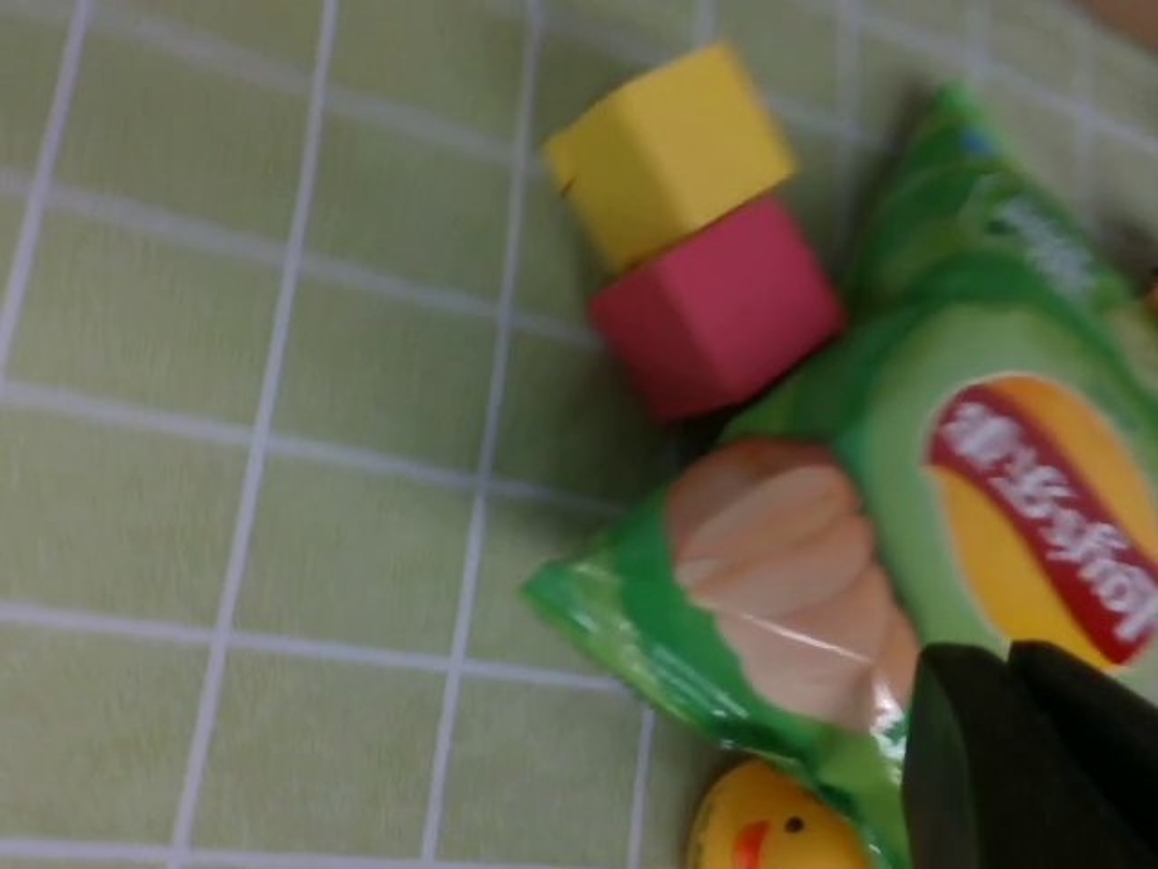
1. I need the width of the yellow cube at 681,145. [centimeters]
A gripper closing on the yellow cube at 681,145 needs an opening of about 3.4 cm.
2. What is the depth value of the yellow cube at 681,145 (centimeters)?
Measured from the camera, the yellow cube at 681,145 is 23.8 cm away.
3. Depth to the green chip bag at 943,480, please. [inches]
Relative to the camera, the green chip bag at 943,480 sits at a depth of 8.4 in.
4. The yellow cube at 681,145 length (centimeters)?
Lengthwise, the yellow cube at 681,145 comes in at around 4.9 cm.
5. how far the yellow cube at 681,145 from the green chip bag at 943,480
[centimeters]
The direct distance between the yellow cube at 681,145 and the green chip bag at 943,480 works out to 9.0 cm.
